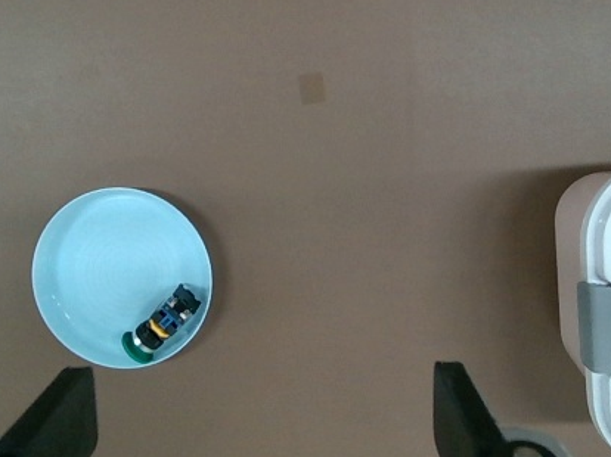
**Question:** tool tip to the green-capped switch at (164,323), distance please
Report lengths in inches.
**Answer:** 16.4 inches

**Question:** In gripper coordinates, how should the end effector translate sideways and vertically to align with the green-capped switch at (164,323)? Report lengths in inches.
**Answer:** left: 4.9 inches; down: 5.1 inches

